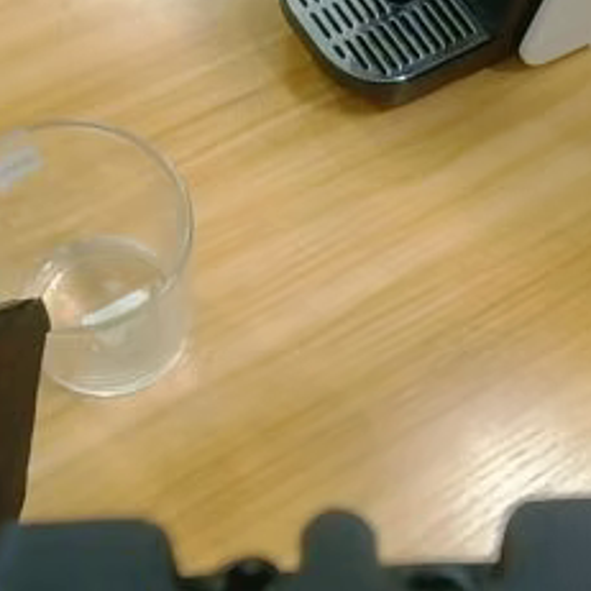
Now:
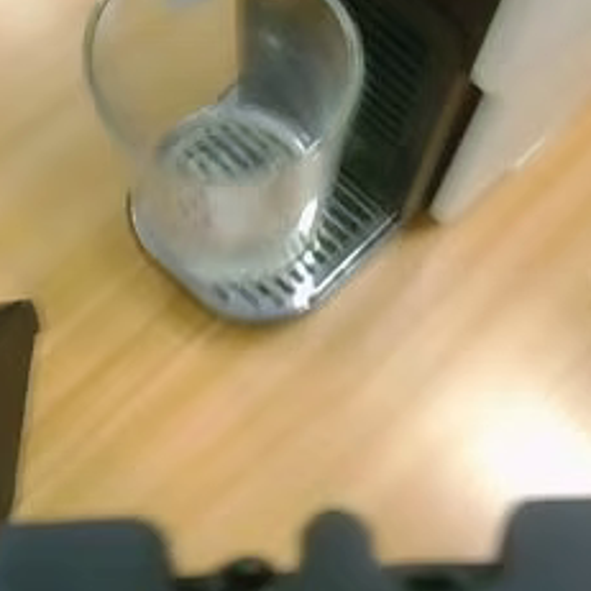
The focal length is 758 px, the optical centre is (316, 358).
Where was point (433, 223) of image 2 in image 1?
[520, 64]
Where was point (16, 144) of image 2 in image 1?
out of view
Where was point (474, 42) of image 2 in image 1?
out of view
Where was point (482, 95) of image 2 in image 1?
out of view
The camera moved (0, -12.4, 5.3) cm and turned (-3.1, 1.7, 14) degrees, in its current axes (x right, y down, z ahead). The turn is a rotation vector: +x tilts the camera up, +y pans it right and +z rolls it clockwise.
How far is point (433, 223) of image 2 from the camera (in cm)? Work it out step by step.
In image 1: (520, 64)
Lens distortion: small
Corrected for the turn = (520, 64) rotated by (3.1, -1.7, -14) degrees = (418, -21)
Shift in y = -21 - 223 = -244 px
Pixels from centre = -21 - 358 = -379 px
Depth = (focal length × move down - pixels from centre × move ahead) / shift = (758 × (-12.4) - (-379) × 5.3) / (-244) = (-9399.2 - (-2008.7)) / (-244) = -7390.5 / (-244) = 30.3 cm
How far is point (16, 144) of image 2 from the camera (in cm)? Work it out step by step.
In image 1: out of view, so can't triangulate
Depth by eye ≈ 30.6 cm
